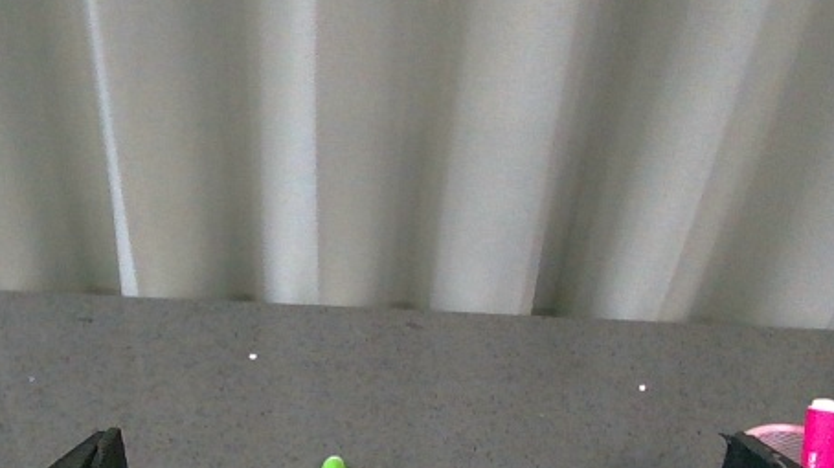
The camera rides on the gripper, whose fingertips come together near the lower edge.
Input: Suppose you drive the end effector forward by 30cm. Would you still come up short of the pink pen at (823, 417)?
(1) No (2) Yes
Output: (1) No
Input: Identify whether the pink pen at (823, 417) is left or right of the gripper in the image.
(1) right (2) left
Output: (1) right
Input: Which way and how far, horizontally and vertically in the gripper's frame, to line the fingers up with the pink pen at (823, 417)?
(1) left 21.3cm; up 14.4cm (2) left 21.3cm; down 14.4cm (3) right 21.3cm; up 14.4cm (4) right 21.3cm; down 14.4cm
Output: (4) right 21.3cm; down 14.4cm
